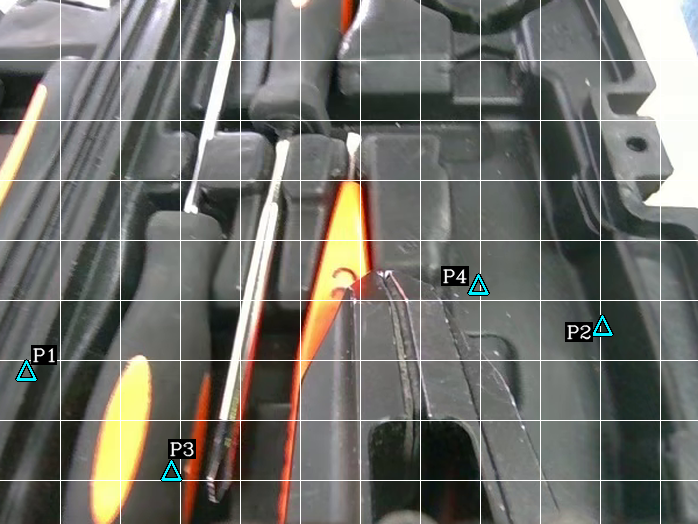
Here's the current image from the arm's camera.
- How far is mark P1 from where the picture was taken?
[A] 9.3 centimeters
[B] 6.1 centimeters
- [A] 9.3 centimeters
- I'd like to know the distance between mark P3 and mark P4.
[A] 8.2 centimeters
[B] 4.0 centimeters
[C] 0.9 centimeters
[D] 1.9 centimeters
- [A] 8.2 centimeters
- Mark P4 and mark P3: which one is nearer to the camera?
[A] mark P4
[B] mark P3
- [B] mark P3
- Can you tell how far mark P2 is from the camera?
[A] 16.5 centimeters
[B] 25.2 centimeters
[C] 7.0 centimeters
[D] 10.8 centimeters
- [D] 10.8 centimeters
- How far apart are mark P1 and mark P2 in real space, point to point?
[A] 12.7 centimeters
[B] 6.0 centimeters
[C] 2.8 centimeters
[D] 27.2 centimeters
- [A] 12.7 centimeters
